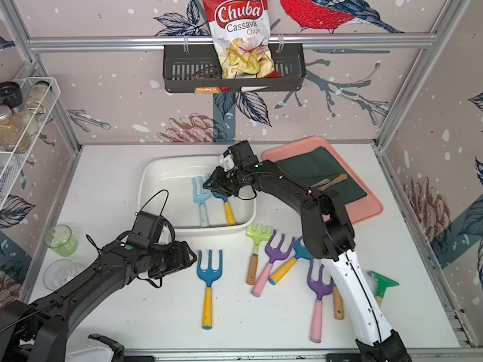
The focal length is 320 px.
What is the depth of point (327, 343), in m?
0.792
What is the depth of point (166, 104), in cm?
115.9
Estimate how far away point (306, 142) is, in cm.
123.7
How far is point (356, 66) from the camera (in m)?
1.061
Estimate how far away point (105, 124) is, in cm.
121.6
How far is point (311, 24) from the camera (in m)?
0.954
